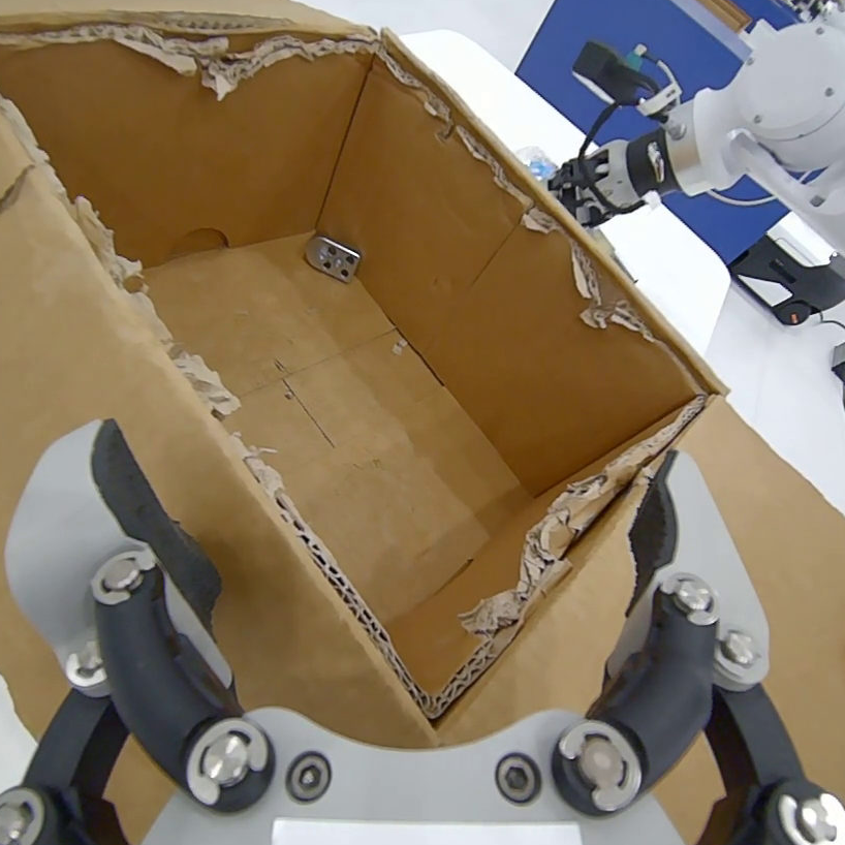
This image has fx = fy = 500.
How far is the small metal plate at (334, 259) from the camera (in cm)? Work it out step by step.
True span ≈ 4.7 cm
Edge pixels: (305, 246), (357, 270)
Span in the image = √((357 - 305)² + (270 - 246)²) = 57 px
Depth = focal length · true span / span in the image = 500 · 4.7 / 57 = 41.2 cm
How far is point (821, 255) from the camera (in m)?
2.05
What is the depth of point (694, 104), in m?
0.38
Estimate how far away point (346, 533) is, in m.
0.31
